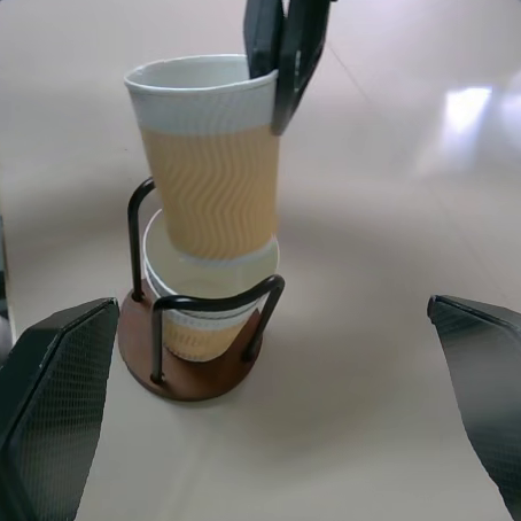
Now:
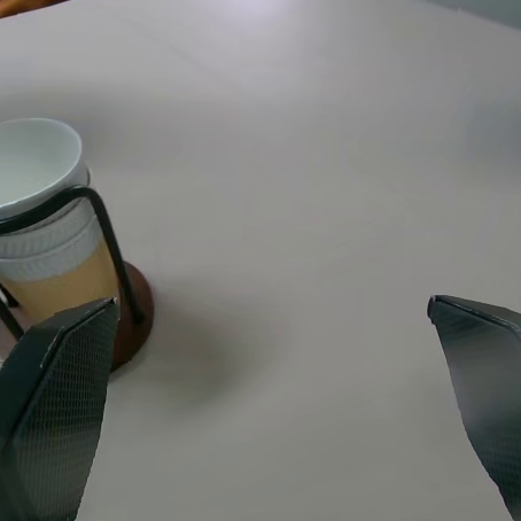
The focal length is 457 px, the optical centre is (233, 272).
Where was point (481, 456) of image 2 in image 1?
on the gripper
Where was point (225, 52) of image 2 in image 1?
[378, 67]
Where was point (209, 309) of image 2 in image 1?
[310, 365]
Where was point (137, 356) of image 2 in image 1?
[238, 390]
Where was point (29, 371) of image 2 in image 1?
on the gripper
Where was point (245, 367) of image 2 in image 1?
[330, 437]
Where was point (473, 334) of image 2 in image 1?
on the gripper
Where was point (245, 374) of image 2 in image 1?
[328, 444]
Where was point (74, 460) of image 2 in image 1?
on the gripper
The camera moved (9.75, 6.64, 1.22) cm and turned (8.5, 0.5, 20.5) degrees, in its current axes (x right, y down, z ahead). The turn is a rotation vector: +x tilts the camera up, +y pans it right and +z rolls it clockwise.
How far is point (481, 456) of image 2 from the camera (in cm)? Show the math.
In image 1: it moves with the camera, so can't triangulate
Depth ≈ 8.2 cm
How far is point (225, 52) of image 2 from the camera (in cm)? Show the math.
In image 1: (378, 67)
Lens distortion: small
Corrected for the turn = (378, 67) rotated by (-8.5, -0.5, -20.5) degrees = (301, 109)
Parallax in x = 301 - 225 = 76 px
Pixels from centre = 301 - 233 = 68 px
Depth = (focal length * move right - pixels from centre * move ahead) / parallax = (457 * 9.75 - 68 * 1.22) / 76 = (4455.75 - 82.96) / 76 = 4372.79 / 76 = 57.5 cm
